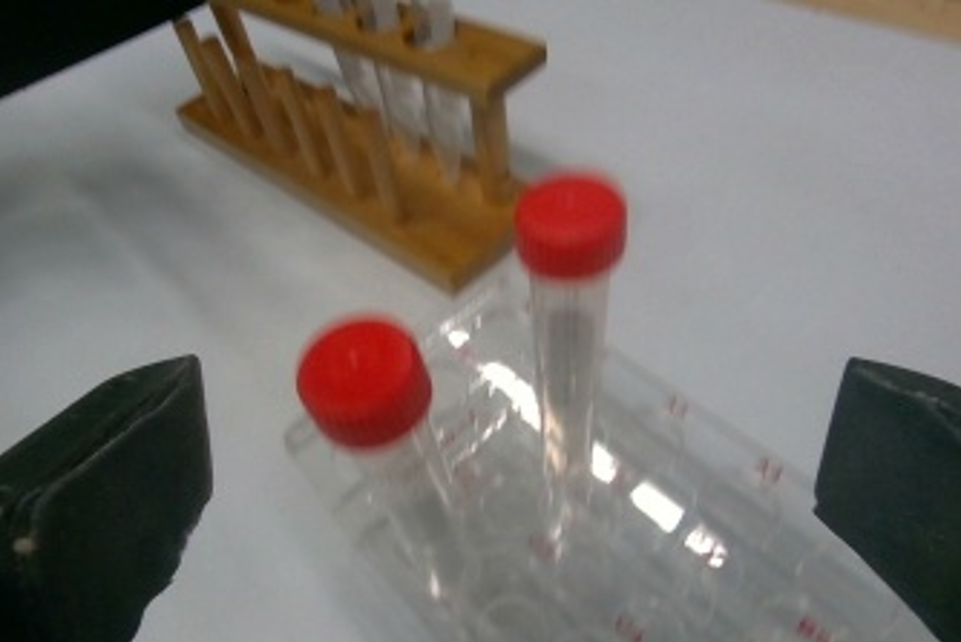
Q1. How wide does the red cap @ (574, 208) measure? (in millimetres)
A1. About 20 mm

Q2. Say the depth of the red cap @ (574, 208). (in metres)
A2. About 0.116 m

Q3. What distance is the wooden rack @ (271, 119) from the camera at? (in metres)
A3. About 0.316 m

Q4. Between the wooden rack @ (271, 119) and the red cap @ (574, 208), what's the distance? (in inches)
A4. About 9.7 in

